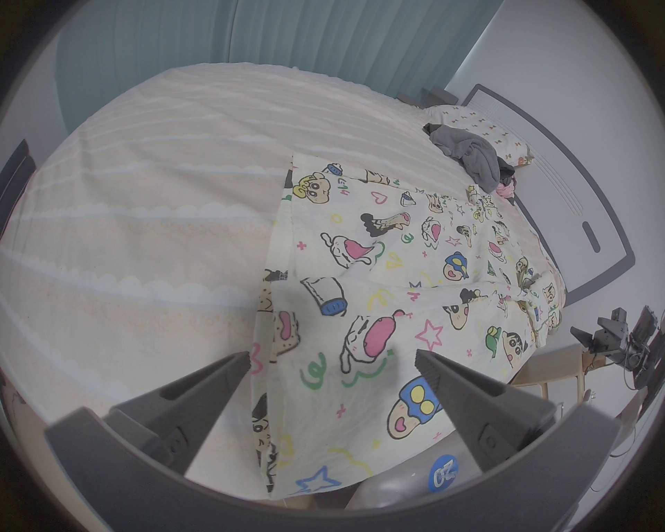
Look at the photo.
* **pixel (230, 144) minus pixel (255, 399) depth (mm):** 104
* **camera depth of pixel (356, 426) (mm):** 83
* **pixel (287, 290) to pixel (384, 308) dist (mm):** 68
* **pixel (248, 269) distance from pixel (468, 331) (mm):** 203
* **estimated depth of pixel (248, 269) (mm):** 129
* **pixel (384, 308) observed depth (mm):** 122
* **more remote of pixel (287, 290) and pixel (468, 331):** pixel (468, 331)
